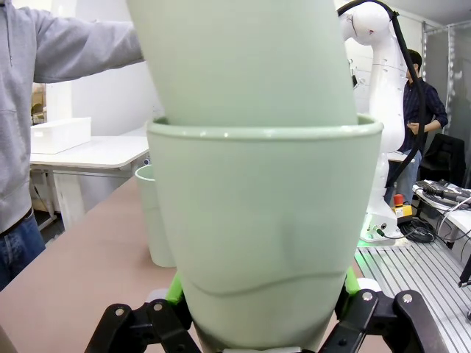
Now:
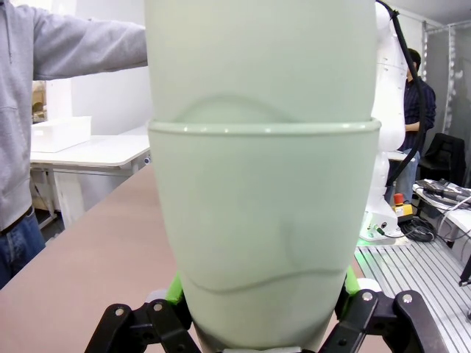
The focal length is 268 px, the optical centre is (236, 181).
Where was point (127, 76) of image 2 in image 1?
[127, 77]
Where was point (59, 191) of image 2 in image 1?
[59, 192]
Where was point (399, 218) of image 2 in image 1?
[398, 218]
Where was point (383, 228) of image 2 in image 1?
[382, 229]
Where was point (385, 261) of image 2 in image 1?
[384, 262]
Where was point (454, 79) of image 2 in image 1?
[453, 79]
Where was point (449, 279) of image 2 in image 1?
[449, 280]
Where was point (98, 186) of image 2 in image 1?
[98, 187]
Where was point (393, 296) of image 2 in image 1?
[393, 296]
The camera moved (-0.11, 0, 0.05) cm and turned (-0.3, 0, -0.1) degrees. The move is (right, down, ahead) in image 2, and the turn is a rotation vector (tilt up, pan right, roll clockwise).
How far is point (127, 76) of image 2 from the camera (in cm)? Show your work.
In image 1: (127, 77)
Lens distortion: too large to triangulate
Depth by eye ≈ 241.6 cm
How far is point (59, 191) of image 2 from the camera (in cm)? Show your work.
In image 1: (59, 192)
Lens distortion: too large to triangulate
Depth by eye ≈ 188.8 cm
